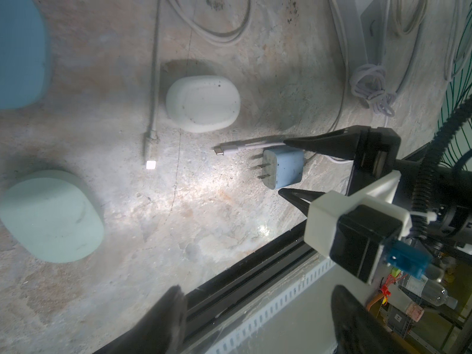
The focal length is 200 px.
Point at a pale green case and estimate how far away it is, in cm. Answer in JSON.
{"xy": [50, 216], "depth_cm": 13.8}
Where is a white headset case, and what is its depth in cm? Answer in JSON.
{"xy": [203, 104], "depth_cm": 15.7}
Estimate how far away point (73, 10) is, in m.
0.125
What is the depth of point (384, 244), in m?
0.101
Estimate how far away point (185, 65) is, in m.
0.168
